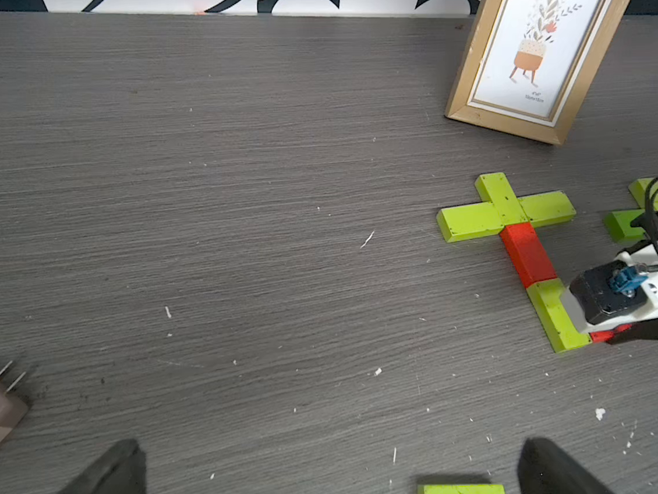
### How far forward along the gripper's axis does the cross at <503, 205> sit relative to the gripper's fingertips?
about 12.2 inches

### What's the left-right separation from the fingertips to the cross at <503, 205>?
right by 7.2 inches

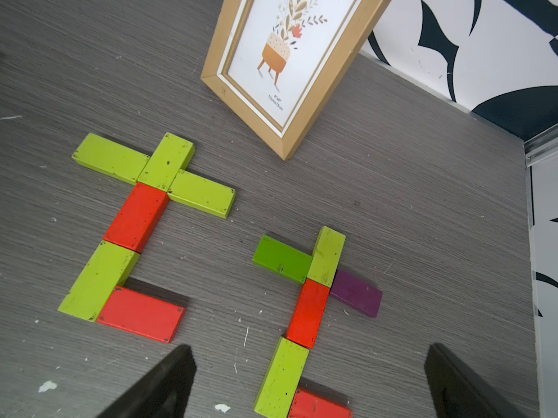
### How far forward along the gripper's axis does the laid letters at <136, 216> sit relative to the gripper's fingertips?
about 5.6 inches

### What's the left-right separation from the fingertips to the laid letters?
left by 6.7 inches

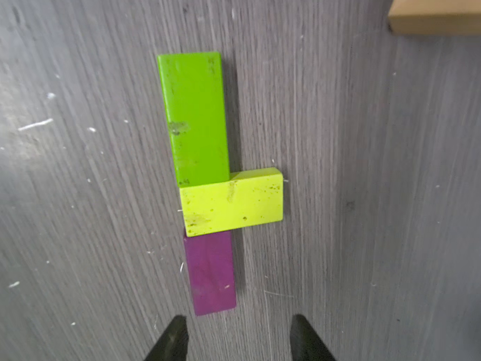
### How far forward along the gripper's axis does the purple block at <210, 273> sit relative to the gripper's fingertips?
about 2.0 inches

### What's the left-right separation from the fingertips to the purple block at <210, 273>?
left by 0.9 inches

